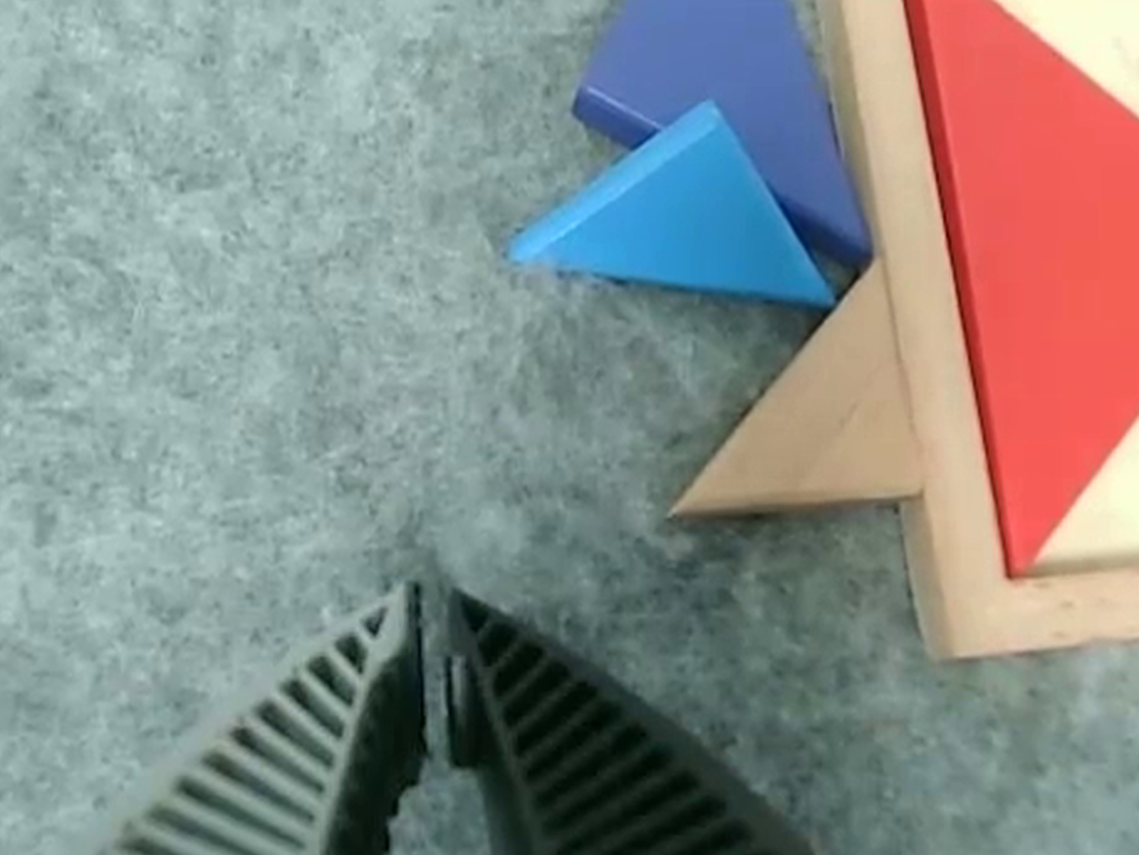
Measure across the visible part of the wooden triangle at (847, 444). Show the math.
True size ≈ 2.4 cm
Opposite edges: (774, 384), (912, 497)
Size in pixels = sqrt((912 - 774)^2 + (497 - 384)^2) = 178 px
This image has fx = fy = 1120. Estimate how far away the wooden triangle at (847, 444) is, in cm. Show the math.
Distance from the camera = focal length * true size / size in pixels = 1120 * 2.4 / 178 = 15.1 cm
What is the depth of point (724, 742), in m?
0.150
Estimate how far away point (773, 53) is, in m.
0.164
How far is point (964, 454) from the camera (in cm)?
15.3
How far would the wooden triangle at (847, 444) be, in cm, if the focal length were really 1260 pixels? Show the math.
Distance from the camera = focal length * true size / size in pixels = 1260 * 2.4 / 178 = 17.0 cm
